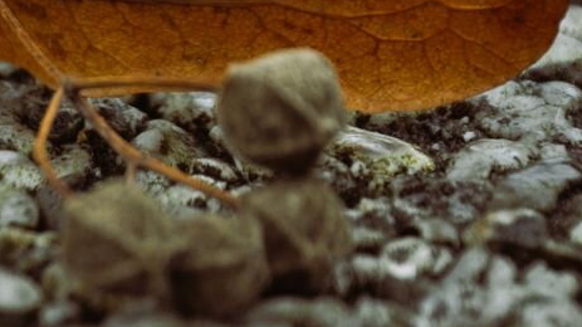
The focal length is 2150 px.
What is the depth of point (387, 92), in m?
0.161
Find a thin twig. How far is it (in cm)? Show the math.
Position in the image: (137, 154)
Edges: (62, 89), (235, 206)
Size in the image = √((235 - 62)² + (206 - 89)²) = 209 px
Physical size ≈ 1.5 cm
Depth = focal length × physical size / size in the image = 2150 × 1.5 / 209 = 15.4 cm
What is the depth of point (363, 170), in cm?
16.0
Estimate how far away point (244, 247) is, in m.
0.141
